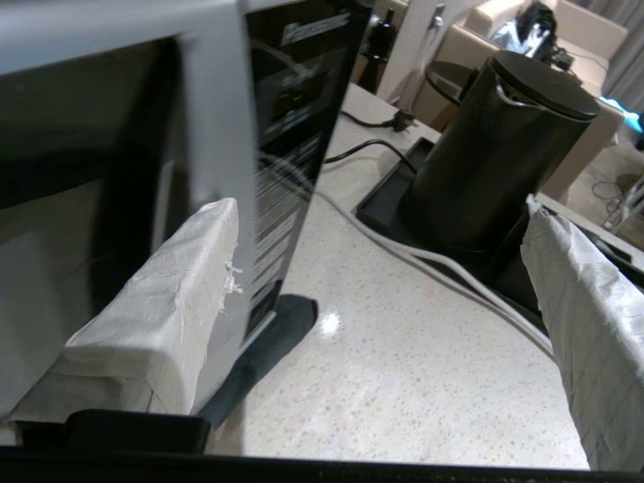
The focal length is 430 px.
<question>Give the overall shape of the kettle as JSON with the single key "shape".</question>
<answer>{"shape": "cylindrical"}</answer>
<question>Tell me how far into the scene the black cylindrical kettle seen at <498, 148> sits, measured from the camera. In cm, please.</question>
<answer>42.4 cm</answer>
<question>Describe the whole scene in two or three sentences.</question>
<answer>Two gripper fingers wrapped in whitish material reach over a pale speckled countertop. A silver and black microwave stands on the left, and a black kettle sits by a dark tray on the right, with a white cable running across the counter. Behind the counter, a light-coloured sofa with some items on it is partly visible.</answer>
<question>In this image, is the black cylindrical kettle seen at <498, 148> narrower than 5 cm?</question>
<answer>no</answer>
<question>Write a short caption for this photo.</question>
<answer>Gripper over a counter with microwave and kettle</answer>
